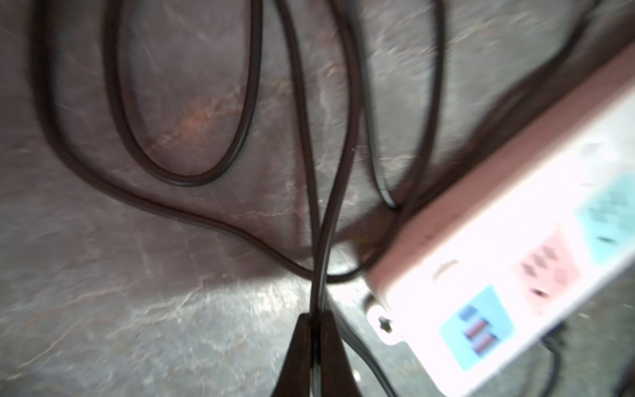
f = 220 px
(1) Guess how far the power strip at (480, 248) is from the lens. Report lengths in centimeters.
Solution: The power strip at (480, 248) sits about 10.0 cm away.
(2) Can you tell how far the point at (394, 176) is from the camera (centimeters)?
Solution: About 12.0 cm from the camera.
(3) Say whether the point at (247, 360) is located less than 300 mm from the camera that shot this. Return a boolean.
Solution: true
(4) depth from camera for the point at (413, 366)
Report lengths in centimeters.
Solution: 14.3 cm, roughly.
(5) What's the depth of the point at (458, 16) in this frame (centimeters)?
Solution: 11.3 cm.
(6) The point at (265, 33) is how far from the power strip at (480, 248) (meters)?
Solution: My estimate is 0.133 m.
